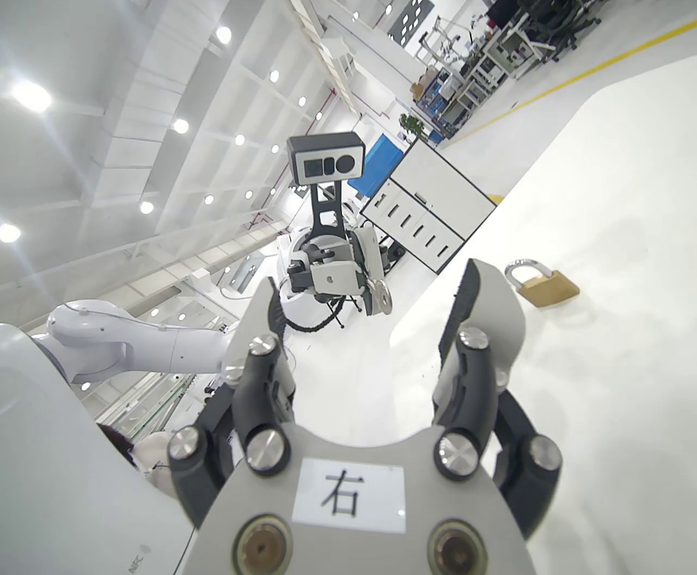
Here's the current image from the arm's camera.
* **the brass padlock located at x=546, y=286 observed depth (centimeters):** 24.6
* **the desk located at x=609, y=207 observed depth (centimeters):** 26.0
